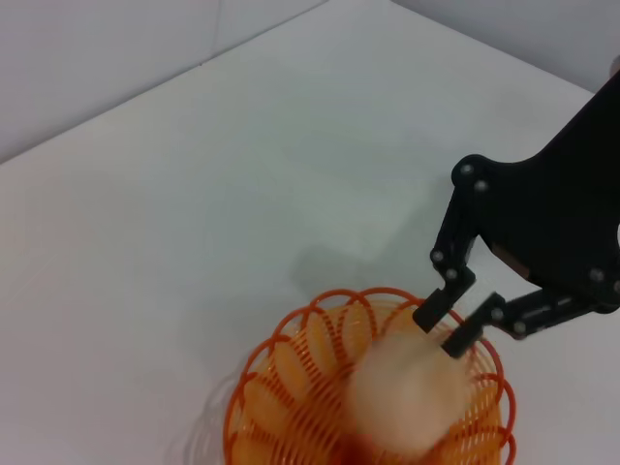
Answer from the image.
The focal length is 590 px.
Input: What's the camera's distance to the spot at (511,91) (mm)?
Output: about 705 millimetres
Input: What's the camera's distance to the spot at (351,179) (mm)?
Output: about 503 millimetres
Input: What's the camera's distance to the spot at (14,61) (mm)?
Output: about 388 millimetres
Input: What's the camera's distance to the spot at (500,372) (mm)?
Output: about 326 millimetres
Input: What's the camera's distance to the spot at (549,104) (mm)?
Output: about 705 millimetres
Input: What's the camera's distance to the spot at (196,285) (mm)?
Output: about 379 millimetres
